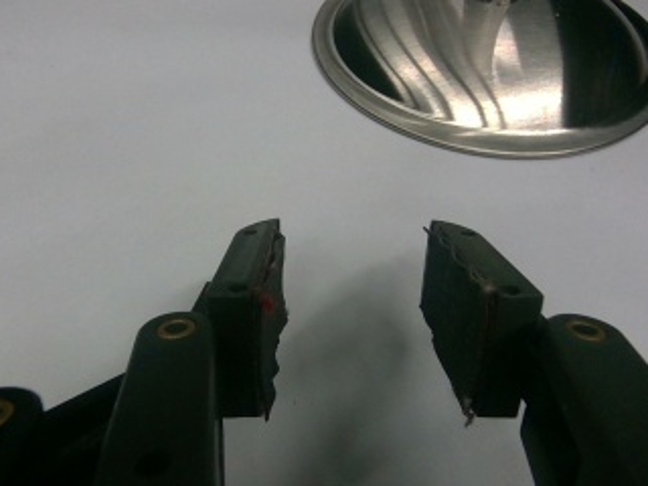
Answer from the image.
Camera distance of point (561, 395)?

approximately 57 millimetres

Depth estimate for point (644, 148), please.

approximately 156 millimetres

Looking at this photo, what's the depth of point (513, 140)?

approximately 154 millimetres

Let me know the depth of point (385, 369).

approximately 111 millimetres

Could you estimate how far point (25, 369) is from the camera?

approximately 110 millimetres

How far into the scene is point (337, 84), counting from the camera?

approximately 172 millimetres

